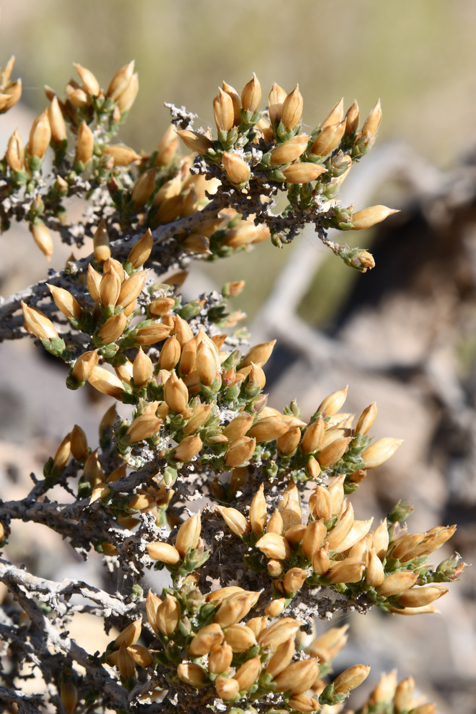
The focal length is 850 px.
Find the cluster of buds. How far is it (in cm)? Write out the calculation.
Pixel: (342, 551)
Endpoints: (216, 508), (456, 577)
Span in pixels = sqrt((456 - 216)**2 + (577 - 508)**2) = 250 px
Actual span ~ 4.5 cm
Depth = focal length * actual span / span in pixels = 850 * 4.5 / 250 = 15.3 cm
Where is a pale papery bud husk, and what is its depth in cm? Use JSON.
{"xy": [258, 512], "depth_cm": 15.4}
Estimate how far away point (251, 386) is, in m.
0.16
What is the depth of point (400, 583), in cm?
15.3
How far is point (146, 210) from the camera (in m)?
0.20
